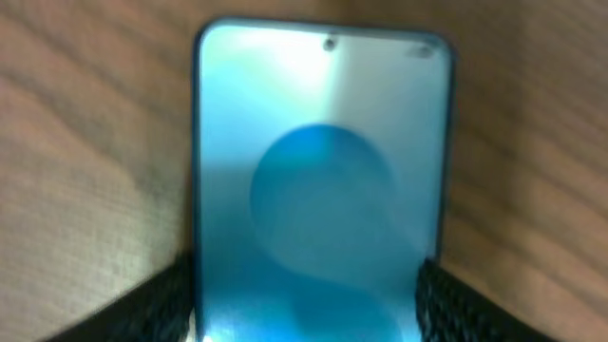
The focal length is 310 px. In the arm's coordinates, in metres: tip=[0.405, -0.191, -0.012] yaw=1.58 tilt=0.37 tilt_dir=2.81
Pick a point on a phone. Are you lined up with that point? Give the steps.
Phone: pixel (321, 98)
Going straight down, the gripper lands at: (303, 280)
Error right in the image ≈ 0.003 m
Error up in the image ≈ 0.054 m
Image right, in the arm's axes = (cos(yaw), sin(yaw)) = (cos(1.58), sin(1.58)) = (-0.009, 1.000)
Image up, in the arm's axes = (-sin(yaw), cos(yaw)) = (-1.000, -0.009)
Move = error right × image right + error up × image up = 0.003 × (-0.009, 1.000) + 0.054 × (-1.000, -0.009) = (-0.054, 0.003) m
Target = tip + move = (0.405, -0.191) + (-0.054, 0.003) = (0.351, -0.188) m
Distance to move = √((-0.054)² + 0.003²) = 0.054 m
Lined up (within 0.02 m)? 0.054 ≥ 0.02, so no
